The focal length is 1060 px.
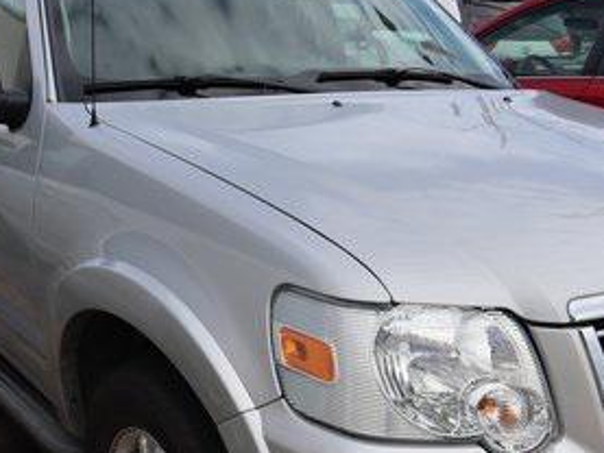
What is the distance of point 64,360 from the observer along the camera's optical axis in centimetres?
278

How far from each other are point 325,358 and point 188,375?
36 cm

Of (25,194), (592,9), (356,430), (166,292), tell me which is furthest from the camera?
(592,9)

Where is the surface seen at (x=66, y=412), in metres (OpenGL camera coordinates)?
(-0.64, -0.51, -2.87)

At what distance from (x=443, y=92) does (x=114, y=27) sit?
1028 mm

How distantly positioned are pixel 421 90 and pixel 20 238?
1306 millimetres

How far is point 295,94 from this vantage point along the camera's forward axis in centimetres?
310

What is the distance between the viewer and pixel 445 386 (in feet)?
6.21

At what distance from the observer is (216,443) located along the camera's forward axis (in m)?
2.14

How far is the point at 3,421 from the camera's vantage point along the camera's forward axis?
4.08 metres

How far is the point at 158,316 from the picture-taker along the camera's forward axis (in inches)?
87.5

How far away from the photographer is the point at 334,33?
11.4 ft

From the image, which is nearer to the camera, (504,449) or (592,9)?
(504,449)

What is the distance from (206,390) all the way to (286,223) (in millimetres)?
368

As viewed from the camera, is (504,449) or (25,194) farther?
(25,194)

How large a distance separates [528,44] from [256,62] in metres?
3.33

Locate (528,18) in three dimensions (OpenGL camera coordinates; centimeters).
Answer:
(130, 119, -614)

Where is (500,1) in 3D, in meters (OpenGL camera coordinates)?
(1.71, 1.93, -9.20)

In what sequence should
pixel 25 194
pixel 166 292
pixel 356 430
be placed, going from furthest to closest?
pixel 25 194 > pixel 166 292 > pixel 356 430

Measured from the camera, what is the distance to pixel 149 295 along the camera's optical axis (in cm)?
227

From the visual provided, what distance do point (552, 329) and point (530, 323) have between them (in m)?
0.04

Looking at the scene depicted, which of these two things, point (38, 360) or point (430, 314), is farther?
point (38, 360)

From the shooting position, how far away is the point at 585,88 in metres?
5.54
